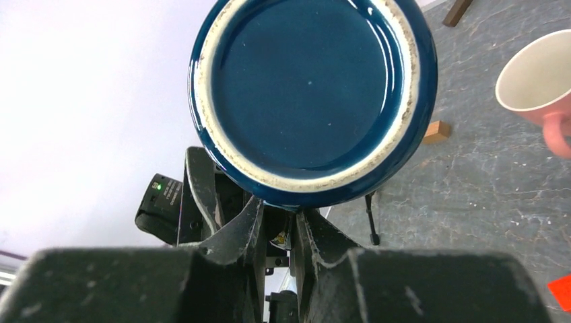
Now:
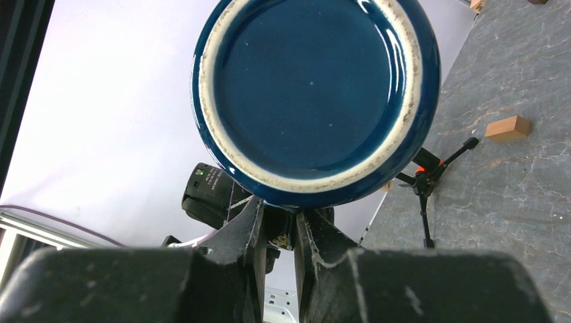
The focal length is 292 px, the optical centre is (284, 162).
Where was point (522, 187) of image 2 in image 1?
[446, 181]
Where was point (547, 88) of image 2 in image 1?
[460, 97]
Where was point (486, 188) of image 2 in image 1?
[419, 184]
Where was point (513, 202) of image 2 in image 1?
[440, 195]
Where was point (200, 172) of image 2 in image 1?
[158, 185]
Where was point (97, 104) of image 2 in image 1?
[28, 115]
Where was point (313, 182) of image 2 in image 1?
moved
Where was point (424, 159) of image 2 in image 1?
hidden
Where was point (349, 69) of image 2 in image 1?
moved
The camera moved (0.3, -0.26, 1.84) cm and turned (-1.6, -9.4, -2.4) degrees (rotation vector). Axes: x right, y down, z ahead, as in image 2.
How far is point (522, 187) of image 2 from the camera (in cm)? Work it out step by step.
Same point in image 1: (446, 181)
Lens distortion: small
With the camera's turn undone = (446, 181) rotated by (1.6, 9.4, 2.4) degrees = (514, 183)
Disparity in x = 514 − 522 = -8 px, too small to triangulate
Depth by eye ≈ 39.3 cm
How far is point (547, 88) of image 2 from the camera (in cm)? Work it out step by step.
Same point in image 1: (460, 97)
Lens distortion: small
With the camera's turn undone = (460, 97) rotated by (1.6, 9.4, 2.4) degrees = (538, 89)
Disparity in x = 538 − 547 = -9 px, too small to triangulate
Depth by eye ≈ 41.9 cm
